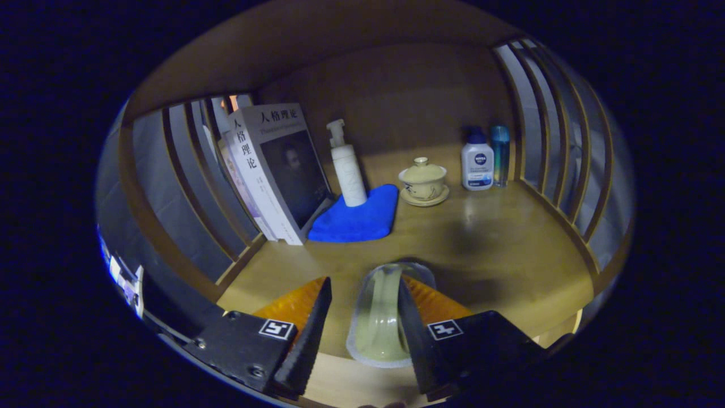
Please report the distance between the lens and the saucer located at column 419, row 203. (Unit: metres) Answer: It's about 0.29 m away.
Pick the farther one: the blue cloth located at column 354, row 218 or the wooden countertop located at column 498, row 250. Answer: The blue cloth is more distant.
Between the spot at column 468, row 255 and the blue cloth located at column 354, row 218, how far is it (metres)? Answer: Somewhere around 0.18 m.
Estimate the camera's range to the slim blue bottle located at column 500, row 153. (Unit: metres) Answer: The depth is 0.26 m.
Tell me if the white pump bottle located at column 346, row 170 is beyond 0.7 m from the camera. (Y/N) Answer: N
Tell me which of the spot at column 275, row 108 and the spot at column 236, row 305 sits nearer to the lens. Answer: The spot at column 236, row 305 is nearer.
How far away from the viewer does the spot at column 305, row 251 sit (metres)? Answer: The depth is 0.27 m.
